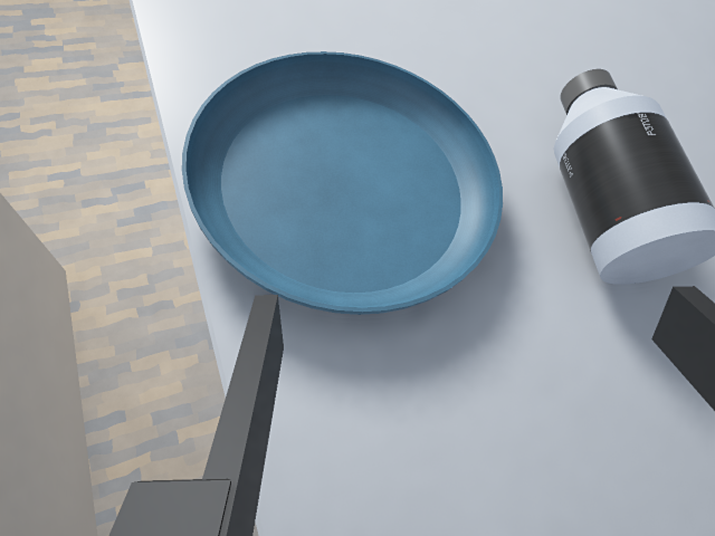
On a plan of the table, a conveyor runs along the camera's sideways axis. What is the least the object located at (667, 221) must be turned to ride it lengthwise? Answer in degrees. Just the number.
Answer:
84
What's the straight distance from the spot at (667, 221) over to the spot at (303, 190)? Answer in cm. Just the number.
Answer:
17.7
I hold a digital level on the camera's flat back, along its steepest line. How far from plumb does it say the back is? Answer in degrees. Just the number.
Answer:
61
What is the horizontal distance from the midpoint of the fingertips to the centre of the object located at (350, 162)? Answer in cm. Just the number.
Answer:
11.5
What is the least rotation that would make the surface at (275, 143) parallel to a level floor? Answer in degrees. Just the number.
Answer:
0
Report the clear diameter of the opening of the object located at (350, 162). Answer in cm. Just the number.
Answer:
16.2
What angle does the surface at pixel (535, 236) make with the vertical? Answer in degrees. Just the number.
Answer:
90
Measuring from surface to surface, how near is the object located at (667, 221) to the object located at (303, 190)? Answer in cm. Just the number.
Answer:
4.1
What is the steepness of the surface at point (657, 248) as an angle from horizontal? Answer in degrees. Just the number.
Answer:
90
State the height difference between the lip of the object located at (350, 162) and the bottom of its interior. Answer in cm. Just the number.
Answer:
1.7
